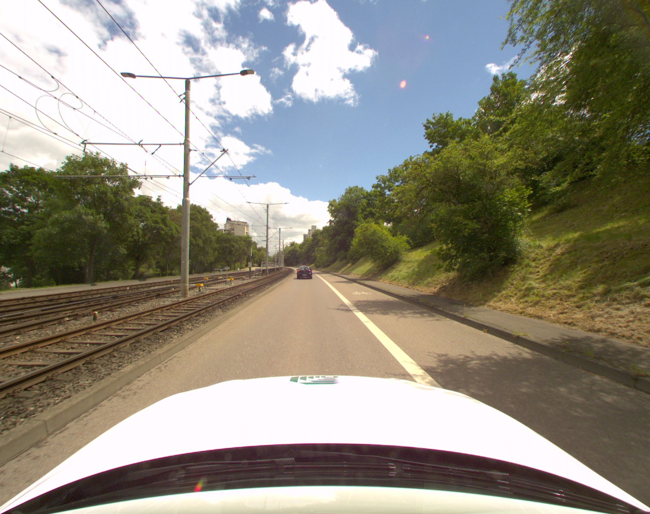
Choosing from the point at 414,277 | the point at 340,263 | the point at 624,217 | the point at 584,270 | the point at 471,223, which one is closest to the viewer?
the point at 584,270

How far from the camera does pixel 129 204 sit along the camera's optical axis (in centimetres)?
2354

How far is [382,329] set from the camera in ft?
23.1

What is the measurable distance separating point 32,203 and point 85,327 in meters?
32.7

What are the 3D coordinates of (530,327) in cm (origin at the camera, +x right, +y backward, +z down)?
(430, -647, 147)

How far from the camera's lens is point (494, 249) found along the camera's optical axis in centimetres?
1206

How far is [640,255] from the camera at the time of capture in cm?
740

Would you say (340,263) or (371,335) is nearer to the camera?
(371,335)

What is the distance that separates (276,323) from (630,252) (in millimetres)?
8916

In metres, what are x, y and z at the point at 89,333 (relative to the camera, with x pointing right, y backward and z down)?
(-5.29, -6.35, 1.69)

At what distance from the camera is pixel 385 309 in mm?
10178

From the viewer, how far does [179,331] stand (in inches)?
253

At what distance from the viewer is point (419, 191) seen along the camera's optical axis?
12.7 meters

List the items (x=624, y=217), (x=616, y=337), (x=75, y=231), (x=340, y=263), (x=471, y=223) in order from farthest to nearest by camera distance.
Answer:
1. (x=340, y=263)
2. (x=75, y=231)
3. (x=624, y=217)
4. (x=471, y=223)
5. (x=616, y=337)

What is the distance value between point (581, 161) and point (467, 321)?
4.05 m

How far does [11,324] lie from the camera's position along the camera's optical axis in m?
7.11

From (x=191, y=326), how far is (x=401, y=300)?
8.55 m

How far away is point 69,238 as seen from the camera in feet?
66.3

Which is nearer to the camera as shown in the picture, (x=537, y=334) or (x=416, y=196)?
(x=537, y=334)

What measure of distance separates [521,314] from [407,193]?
22.4 feet

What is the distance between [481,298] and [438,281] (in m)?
4.93

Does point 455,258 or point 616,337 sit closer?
point 616,337

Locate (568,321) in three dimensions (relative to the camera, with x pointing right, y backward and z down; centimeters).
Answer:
(523, -670, 139)
